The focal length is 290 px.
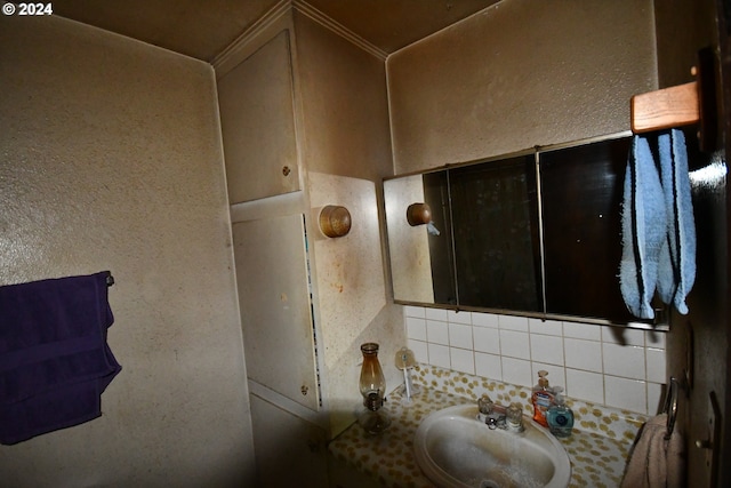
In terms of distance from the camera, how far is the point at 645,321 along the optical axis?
0.83 meters

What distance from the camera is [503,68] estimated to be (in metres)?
1.03

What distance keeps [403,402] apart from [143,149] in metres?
1.41

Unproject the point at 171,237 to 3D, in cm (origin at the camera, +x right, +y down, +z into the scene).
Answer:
(-76, -3, 114)

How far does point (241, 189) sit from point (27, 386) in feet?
2.87

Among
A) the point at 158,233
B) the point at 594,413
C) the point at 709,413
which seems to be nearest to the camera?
the point at 709,413

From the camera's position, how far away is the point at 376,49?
1244 millimetres

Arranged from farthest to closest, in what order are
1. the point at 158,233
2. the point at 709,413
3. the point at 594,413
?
the point at 158,233 → the point at 594,413 → the point at 709,413

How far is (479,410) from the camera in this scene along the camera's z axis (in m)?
1.07

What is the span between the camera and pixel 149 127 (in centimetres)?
109

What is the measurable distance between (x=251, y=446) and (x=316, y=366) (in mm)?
693

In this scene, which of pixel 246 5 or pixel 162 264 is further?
pixel 162 264

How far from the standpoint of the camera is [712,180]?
36 cm

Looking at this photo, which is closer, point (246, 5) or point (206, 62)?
point (246, 5)

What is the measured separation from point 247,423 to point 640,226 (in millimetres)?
1544

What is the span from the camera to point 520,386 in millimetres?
1070

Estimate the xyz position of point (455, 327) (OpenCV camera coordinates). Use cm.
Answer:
(37, 35, 120)

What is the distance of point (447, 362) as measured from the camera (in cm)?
124

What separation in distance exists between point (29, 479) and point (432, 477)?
3.87 ft

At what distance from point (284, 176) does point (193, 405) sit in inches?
39.0

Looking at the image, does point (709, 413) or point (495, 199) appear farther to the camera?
point (495, 199)

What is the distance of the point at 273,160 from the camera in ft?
3.43

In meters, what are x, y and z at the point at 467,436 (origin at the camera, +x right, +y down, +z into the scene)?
(0.37, 0.69, 1.03)
